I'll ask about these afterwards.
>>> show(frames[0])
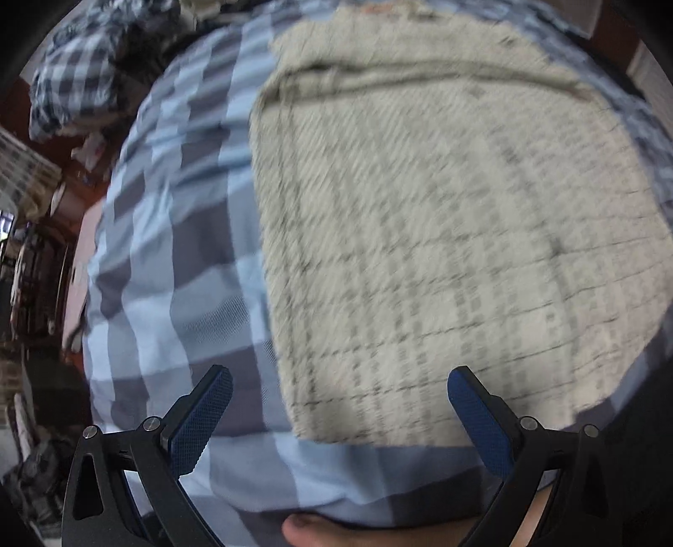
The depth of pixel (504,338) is 16.5 cm.
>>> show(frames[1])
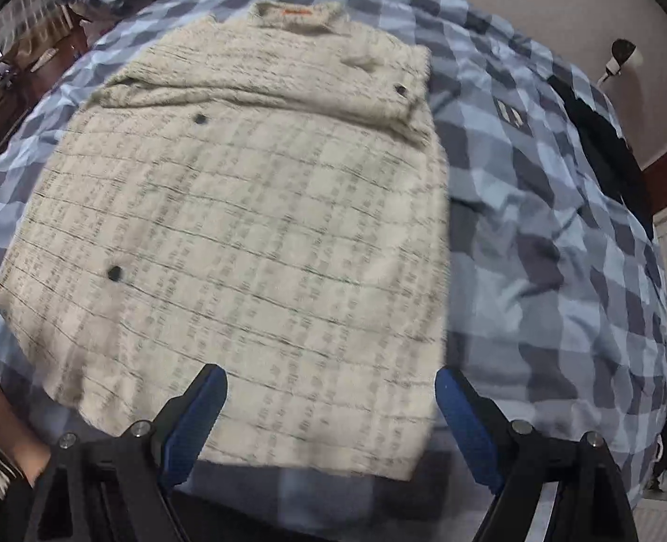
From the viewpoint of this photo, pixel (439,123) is 31.1 cm away.
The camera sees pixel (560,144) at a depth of 36.6 cm.
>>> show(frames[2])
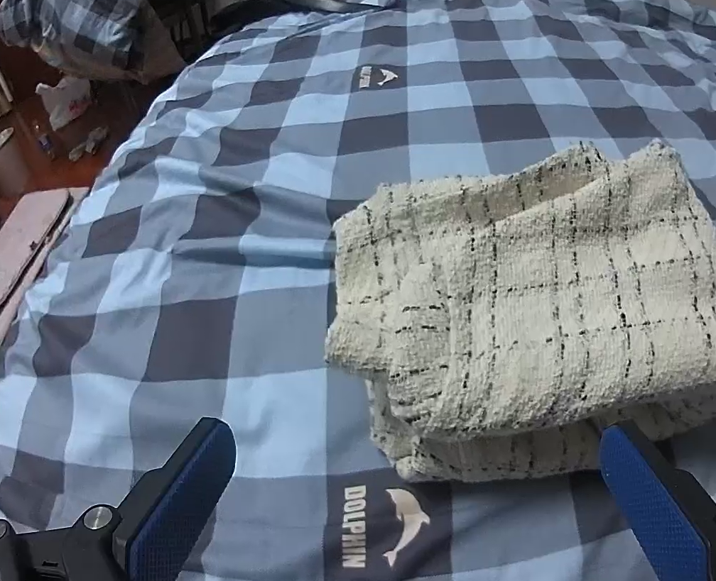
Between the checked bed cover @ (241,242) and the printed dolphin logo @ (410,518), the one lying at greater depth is the checked bed cover.
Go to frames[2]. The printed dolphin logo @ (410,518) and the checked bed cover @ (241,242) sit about 27.4 cm from each other.
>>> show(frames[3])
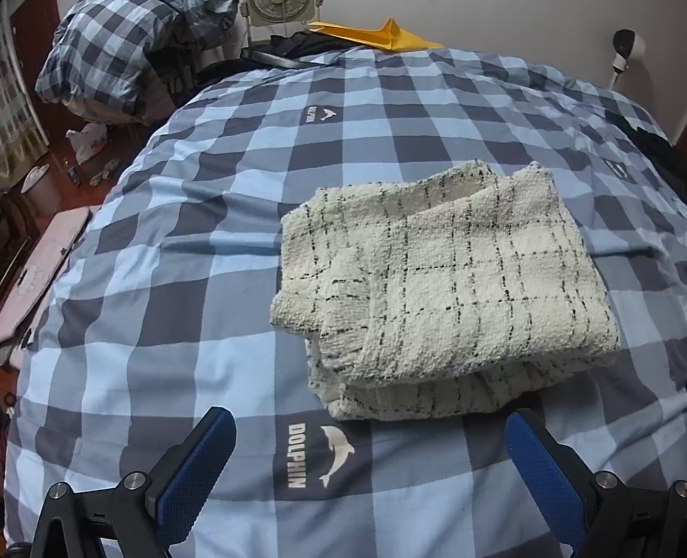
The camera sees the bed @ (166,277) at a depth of 33.7 cm.
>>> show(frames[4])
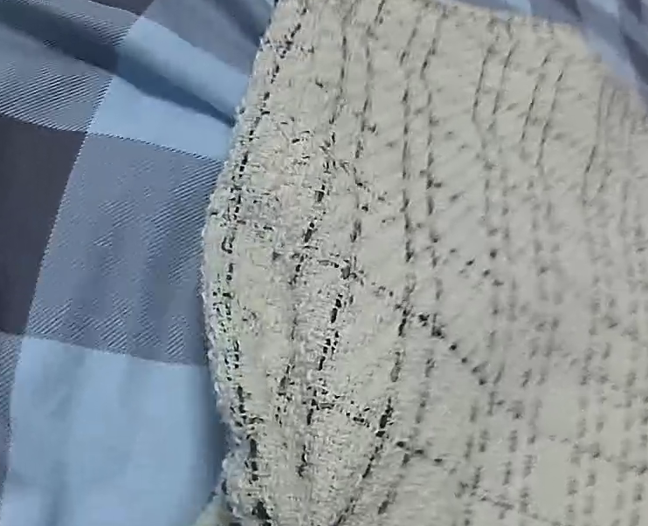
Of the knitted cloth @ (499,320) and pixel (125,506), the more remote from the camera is the knitted cloth @ (499,320).
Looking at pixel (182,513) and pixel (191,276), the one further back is pixel (191,276).
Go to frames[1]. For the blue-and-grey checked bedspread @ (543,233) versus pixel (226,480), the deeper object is the blue-and-grey checked bedspread @ (543,233).
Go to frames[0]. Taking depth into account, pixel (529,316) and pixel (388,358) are 11.9 cm apart.
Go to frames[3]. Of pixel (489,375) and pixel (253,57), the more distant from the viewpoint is pixel (253,57).
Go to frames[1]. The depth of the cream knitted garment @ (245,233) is 23.1 cm.
